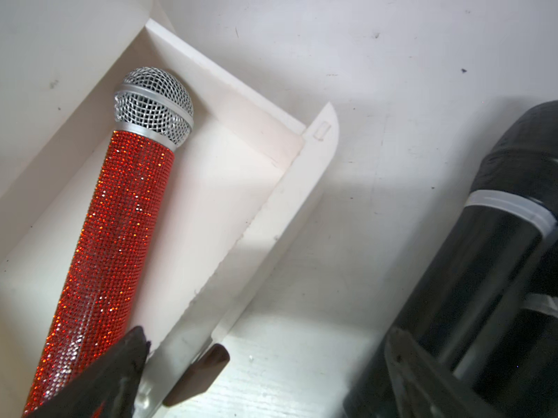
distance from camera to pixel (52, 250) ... 18.0 centimetres
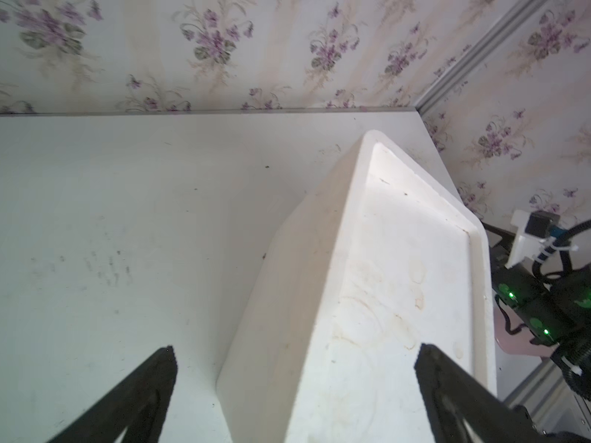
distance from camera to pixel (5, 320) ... 30.5 centimetres
